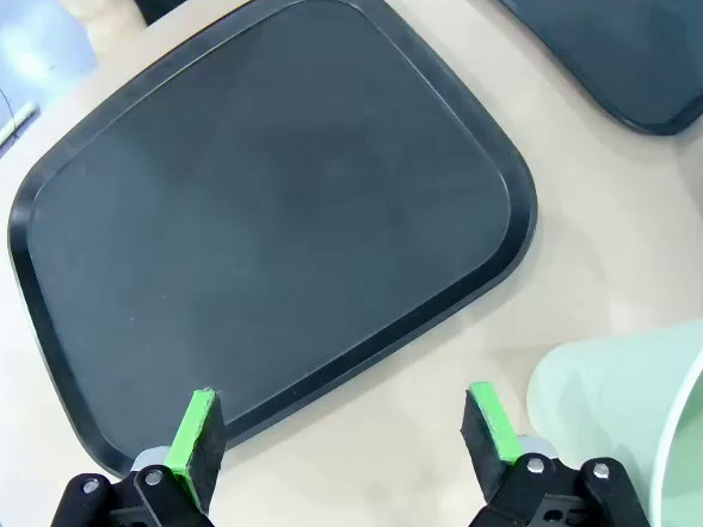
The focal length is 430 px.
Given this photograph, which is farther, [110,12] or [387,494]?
[110,12]

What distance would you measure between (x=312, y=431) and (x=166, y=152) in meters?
0.21

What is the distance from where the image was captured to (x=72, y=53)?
1.30m

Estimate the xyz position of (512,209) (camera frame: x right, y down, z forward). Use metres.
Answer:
(0.098, -0.033, 0.249)

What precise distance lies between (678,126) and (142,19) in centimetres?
49.5

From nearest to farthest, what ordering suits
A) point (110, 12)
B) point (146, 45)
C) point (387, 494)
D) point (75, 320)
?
point (387, 494), point (75, 320), point (146, 45), point (110, 12)

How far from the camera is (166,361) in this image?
25.7 centimetres

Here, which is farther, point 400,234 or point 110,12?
point 110,12

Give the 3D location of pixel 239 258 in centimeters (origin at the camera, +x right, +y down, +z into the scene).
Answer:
(-7.0, -0.4, 26.2)

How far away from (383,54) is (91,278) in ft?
0.85

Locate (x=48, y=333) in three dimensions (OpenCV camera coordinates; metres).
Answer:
(-0.226, 0.050, 0.264)

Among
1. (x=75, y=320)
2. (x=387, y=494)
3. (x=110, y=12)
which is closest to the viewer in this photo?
(x=387, y=494)

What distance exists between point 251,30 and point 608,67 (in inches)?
10.62

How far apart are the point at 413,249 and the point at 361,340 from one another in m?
0.06

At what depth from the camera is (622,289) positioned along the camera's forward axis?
23.9 cm

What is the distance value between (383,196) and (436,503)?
0.625 ft

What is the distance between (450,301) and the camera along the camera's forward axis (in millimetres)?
241

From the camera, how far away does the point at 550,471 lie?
0.285ft

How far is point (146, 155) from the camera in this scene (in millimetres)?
282

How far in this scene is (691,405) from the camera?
150 mm

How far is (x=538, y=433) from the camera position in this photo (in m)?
0.23

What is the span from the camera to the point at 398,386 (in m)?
0.24

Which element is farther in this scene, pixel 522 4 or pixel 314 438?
pixel 522 4
